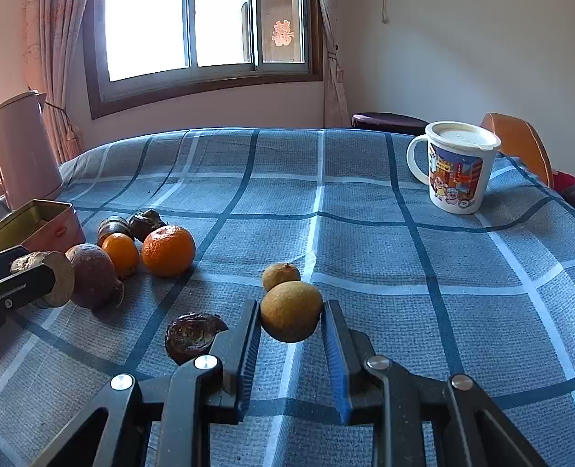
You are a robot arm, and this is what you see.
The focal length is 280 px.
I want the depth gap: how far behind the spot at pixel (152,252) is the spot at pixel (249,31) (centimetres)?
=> About 133.3 centimetres
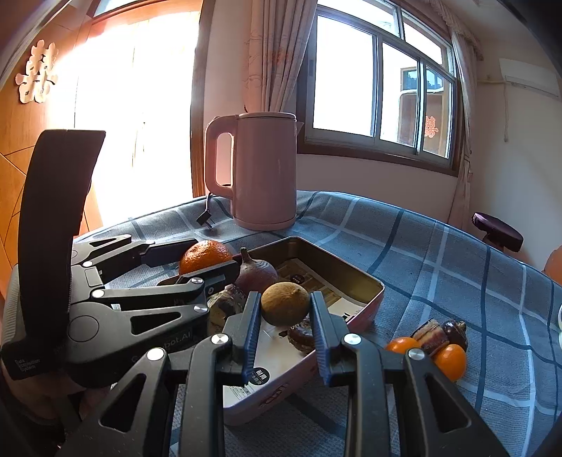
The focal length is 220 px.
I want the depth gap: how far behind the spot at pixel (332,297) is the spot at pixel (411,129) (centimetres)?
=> About 112.8 centimetres
